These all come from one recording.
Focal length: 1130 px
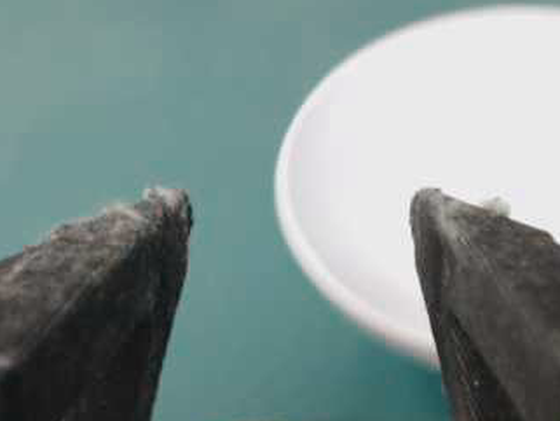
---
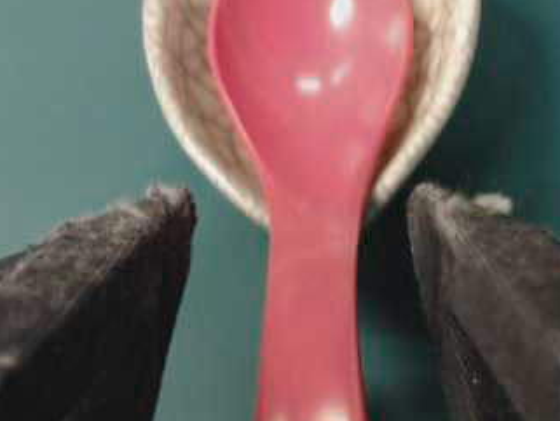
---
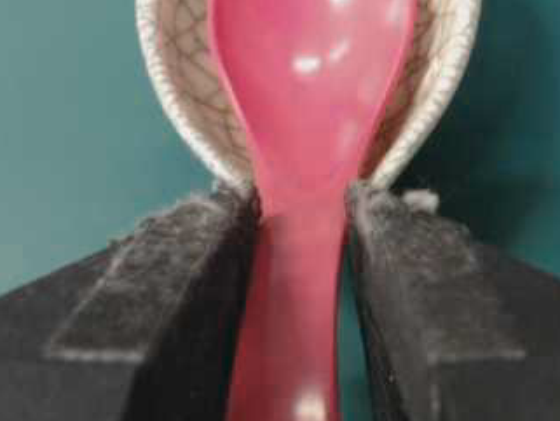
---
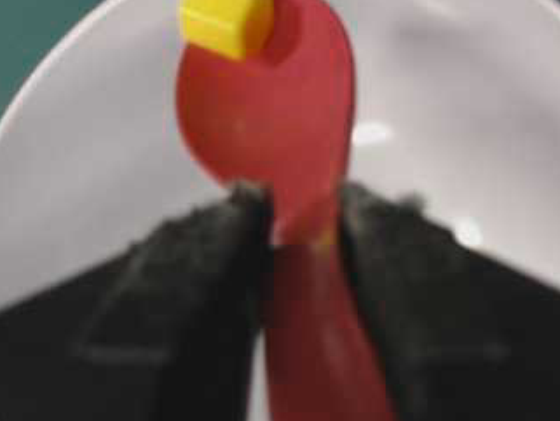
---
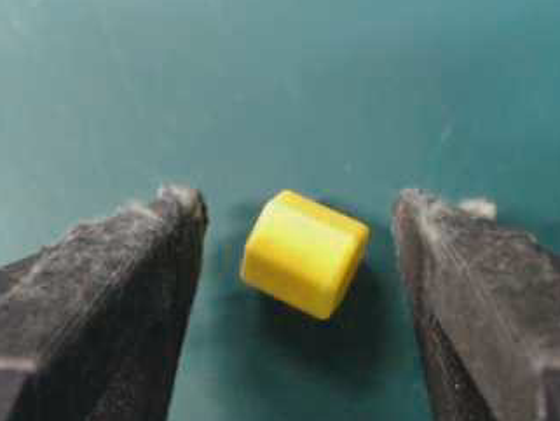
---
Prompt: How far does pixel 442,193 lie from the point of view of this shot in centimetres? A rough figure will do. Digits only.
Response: 18

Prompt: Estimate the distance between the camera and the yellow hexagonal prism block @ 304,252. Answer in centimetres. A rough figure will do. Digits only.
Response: 16

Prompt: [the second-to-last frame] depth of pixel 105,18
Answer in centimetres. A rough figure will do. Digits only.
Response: 27

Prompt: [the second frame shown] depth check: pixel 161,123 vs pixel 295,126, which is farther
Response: pixel 161,123

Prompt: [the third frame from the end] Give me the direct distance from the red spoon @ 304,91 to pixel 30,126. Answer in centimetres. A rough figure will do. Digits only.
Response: 6

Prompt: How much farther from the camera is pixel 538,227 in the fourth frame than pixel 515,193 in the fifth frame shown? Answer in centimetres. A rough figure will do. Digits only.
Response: 8

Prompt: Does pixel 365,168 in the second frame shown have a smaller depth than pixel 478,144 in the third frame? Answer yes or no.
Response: yes

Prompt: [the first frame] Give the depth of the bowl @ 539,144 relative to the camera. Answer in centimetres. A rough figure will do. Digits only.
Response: 44

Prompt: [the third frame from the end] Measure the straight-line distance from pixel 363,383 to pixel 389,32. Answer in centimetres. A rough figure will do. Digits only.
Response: 6

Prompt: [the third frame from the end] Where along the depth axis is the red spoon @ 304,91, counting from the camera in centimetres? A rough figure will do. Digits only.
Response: 20

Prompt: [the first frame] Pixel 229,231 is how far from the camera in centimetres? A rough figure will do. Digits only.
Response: 45

